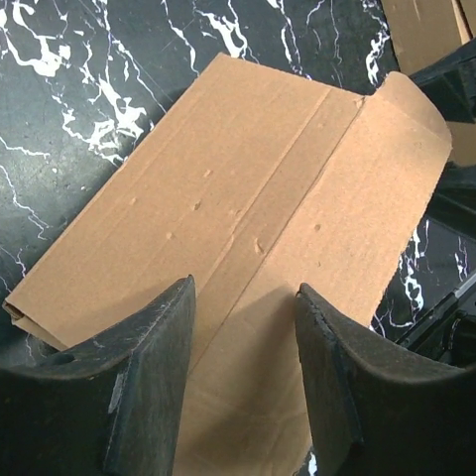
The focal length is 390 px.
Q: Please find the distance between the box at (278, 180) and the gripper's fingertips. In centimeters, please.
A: 5.5 cm
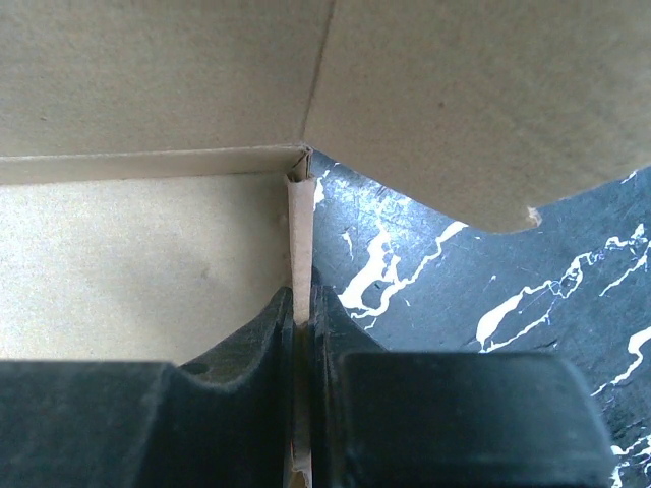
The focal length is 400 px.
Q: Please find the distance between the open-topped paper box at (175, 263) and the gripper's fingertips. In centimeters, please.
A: 5.1 cm
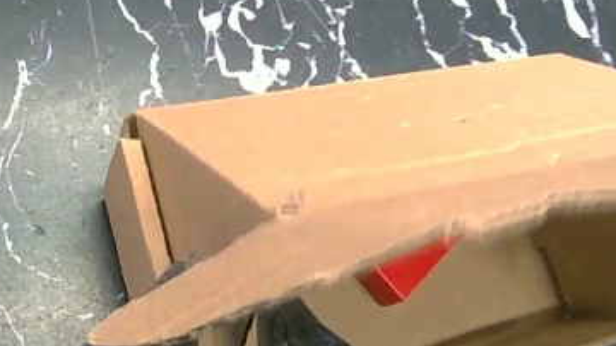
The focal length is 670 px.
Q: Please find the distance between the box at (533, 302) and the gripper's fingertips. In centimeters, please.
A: 17.8 cm
